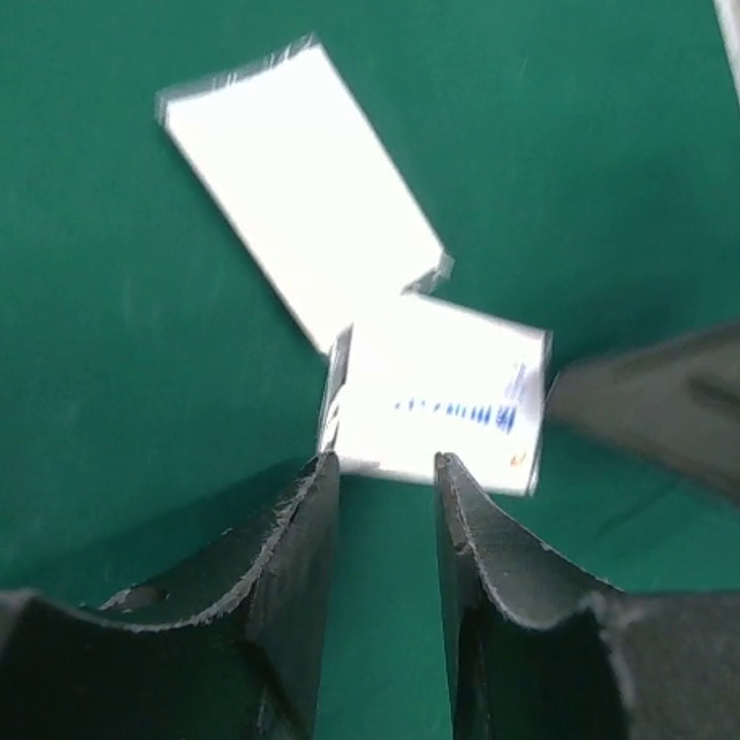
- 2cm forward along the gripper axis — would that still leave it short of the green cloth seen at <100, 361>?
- nope
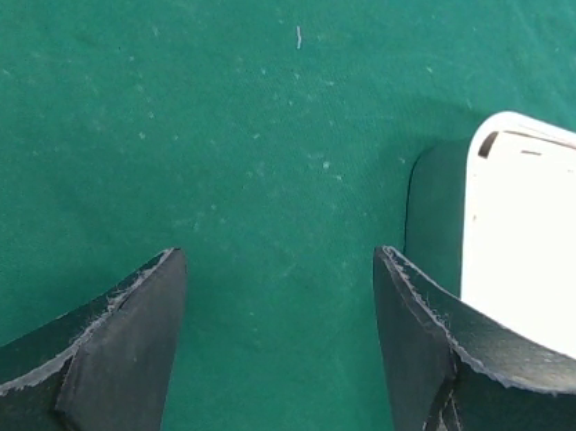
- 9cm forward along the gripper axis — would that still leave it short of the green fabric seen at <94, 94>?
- nope
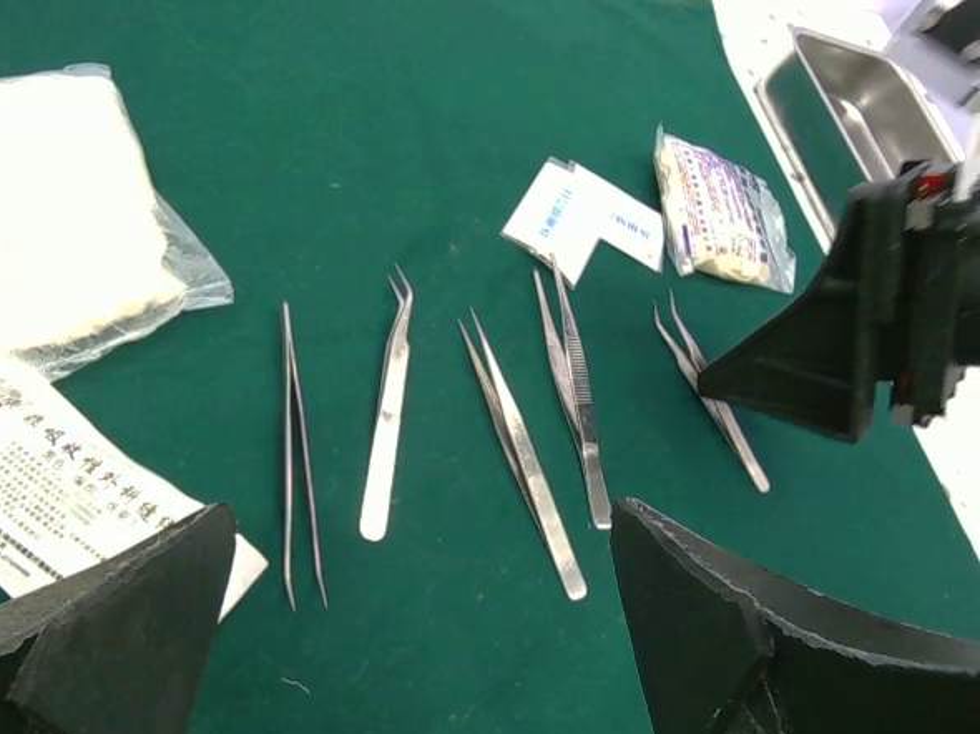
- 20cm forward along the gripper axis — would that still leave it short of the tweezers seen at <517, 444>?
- nope
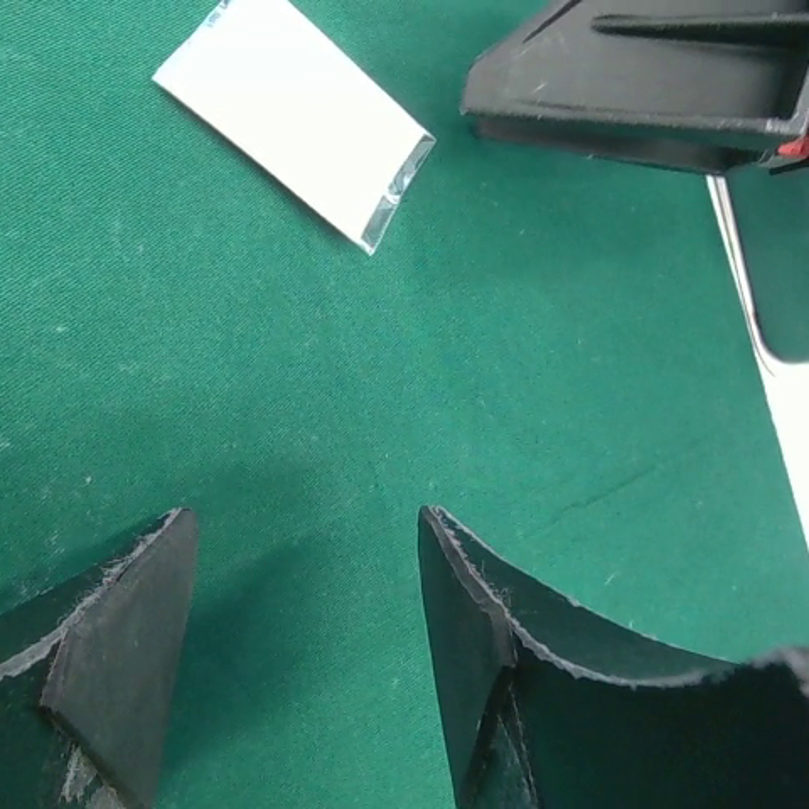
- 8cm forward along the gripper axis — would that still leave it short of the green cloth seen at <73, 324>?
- nope
